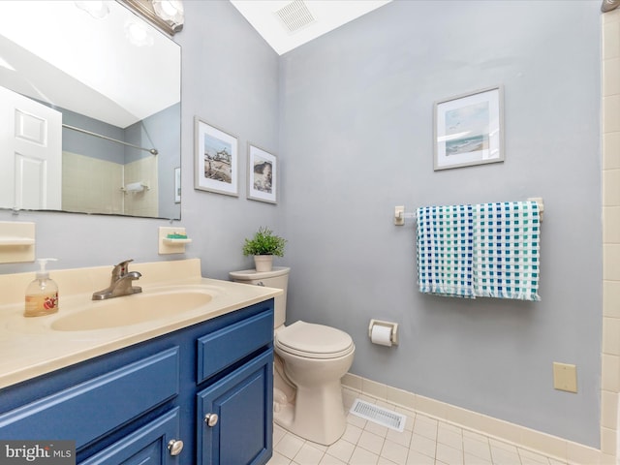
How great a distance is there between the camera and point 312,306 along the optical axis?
1.81 m

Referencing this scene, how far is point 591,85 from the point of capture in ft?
3.69

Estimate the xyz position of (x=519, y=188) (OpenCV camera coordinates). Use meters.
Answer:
(1.03, -0.22, 1.25)

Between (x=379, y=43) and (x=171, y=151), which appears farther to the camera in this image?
(x=379, y=43)

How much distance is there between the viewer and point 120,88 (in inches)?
43.5

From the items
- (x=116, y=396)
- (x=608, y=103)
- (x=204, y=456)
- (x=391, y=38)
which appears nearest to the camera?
(x=116, y=396)

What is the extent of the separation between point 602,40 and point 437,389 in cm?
184

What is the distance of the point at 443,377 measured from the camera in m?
1.42

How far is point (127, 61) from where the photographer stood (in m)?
1.13

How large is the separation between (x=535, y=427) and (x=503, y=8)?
81.5 inches

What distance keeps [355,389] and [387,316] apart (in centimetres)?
56

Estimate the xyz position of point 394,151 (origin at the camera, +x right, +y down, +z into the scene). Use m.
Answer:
(0.51, -0.49, 1.55)

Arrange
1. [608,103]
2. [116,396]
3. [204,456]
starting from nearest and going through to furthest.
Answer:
[116,396], [204,456], [608,103]

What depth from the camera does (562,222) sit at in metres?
1.18

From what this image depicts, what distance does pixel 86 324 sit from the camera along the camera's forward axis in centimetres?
82

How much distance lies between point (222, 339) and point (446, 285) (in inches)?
43.7

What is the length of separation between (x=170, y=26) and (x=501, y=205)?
1.82 m

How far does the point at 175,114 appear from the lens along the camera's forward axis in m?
1.27

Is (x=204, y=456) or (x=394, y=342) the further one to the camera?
(x=394, y=342)

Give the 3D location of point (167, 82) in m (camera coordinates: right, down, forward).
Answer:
(-0.70, -0.74, 1.26)

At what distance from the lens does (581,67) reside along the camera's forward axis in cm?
114

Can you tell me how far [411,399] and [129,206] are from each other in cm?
179

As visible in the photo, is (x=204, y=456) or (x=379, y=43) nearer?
(x=204, y=456)
